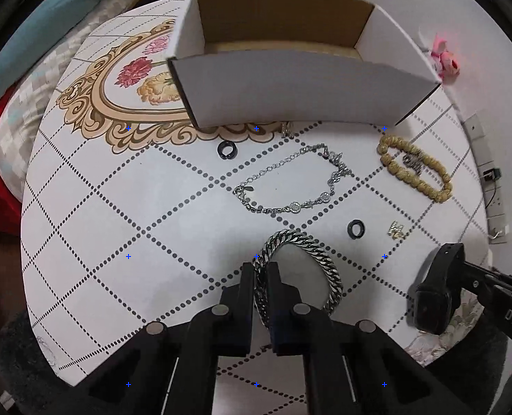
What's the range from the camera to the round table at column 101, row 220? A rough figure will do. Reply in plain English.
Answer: The picture puts the round table at column 101, row 220 at a depth of 0.13 meters.
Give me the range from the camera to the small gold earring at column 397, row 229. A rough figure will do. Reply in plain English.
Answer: The small gold earring at column 397, row 229 sits 0.14 meters from the camera.
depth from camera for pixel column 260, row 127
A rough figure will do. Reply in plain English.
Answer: In camera coordinates, pixel column 260, row 127 has a depth of 0.15 meters.
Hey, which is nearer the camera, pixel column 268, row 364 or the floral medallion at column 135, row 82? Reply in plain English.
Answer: For pixel column 268, row 364 versus the floral medallion at column 135, row 82, closer to the camera is pixel column 268, row 364.
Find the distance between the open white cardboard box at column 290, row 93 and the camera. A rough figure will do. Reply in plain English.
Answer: The camera's distance to the open white cardboard box at column 290, row 93 comes out to 0.12 meters.
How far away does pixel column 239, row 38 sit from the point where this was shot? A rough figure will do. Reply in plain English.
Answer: The z-distance from the camera to pixel column 239, row 38 is 0.17 meters.
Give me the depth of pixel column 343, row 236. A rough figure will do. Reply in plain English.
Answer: The distance between the lens and pixel column 343, row 236 is 0.14 meters.
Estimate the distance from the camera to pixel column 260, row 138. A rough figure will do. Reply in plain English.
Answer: The estimated depth of pixel column 260, row 138 from the camera is 0.15 meters.
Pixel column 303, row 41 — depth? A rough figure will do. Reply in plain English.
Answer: The estimated depth of pixel column 303, row 41 from the camera is 0.17 meters.
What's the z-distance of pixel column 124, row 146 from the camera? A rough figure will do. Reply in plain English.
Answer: The scene depth at pixel column 124, row 146 is 0.14 meters.
